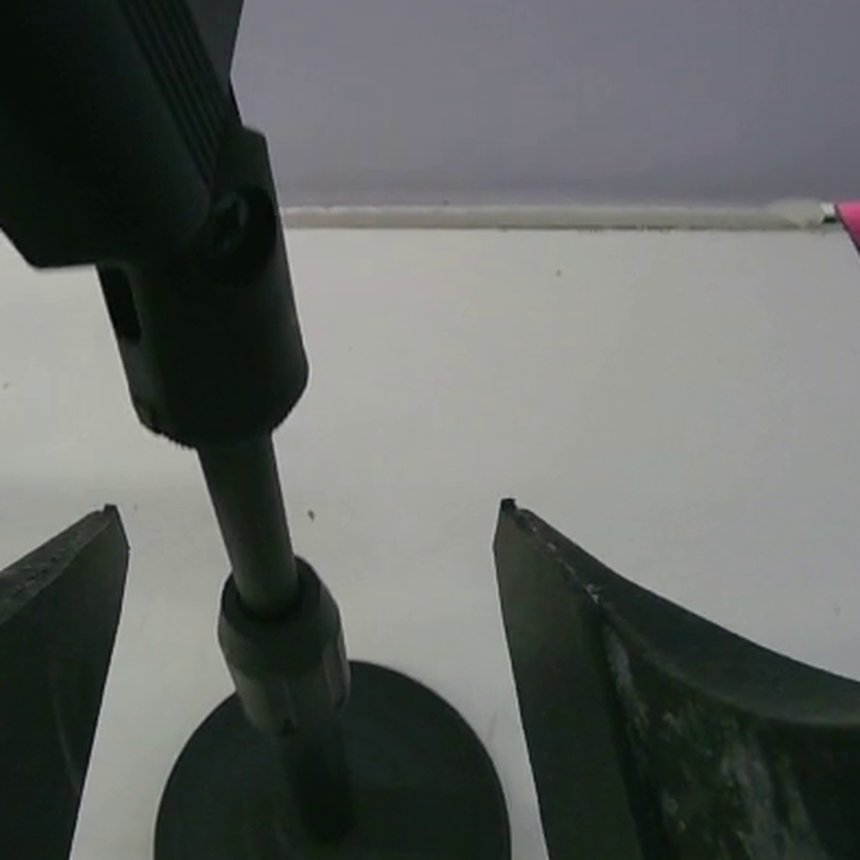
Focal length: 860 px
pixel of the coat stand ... No coat stand visible
